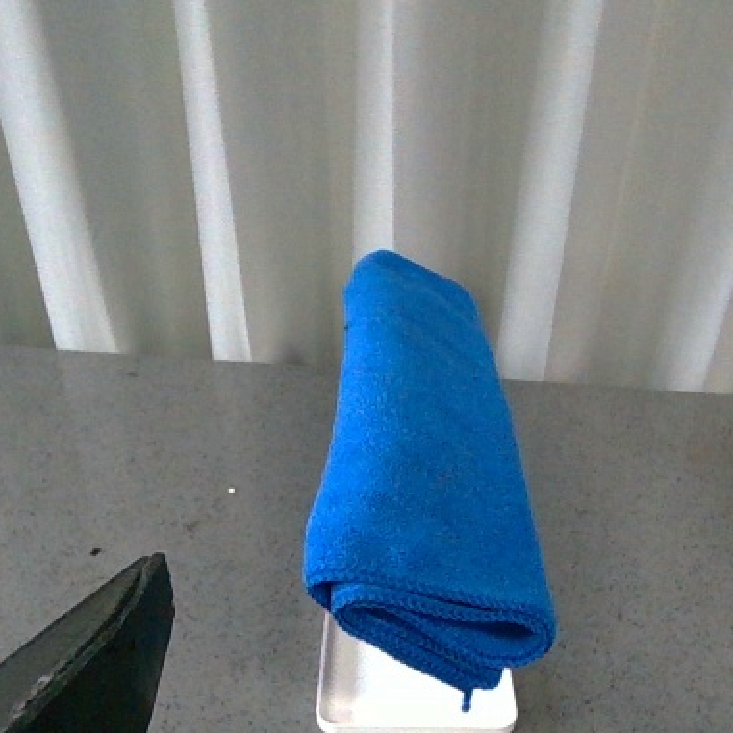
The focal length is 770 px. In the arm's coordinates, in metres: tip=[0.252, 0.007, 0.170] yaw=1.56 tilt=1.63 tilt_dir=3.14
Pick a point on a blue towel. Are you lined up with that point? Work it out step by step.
Blue towel: pixel (420, 551)
Spot straight below the gripper: below the picture
Gap right in the picture ≈ 0.000 m
Gap up in the picture ≈ 0.174 m
Picture right, in the arm's axes = (cos(yaw), sin(yaw)) = (cos(1.56), sin(1.56)) = (0.011, 1.000)
Picture up, in the arm's axes = (-sin(yaw), cos(yaw)) = (-1.000, 0.011)
Move = gap right × picture right + gap up × picture up = 0.000 × (0.011, 1.000) + 0.174 × (-1.000, 0.011) = (-0.174, 0.002) m
Goal = tip + move = (0.252, 0.007) + (-0.174, 0.002) = (0.078, 0.009) m
Distance to move = √((-0.174)² + 0.002²) = 0.174 m
Lined up (within 0.02 m)? 0.174 ≥ 0.02, so no
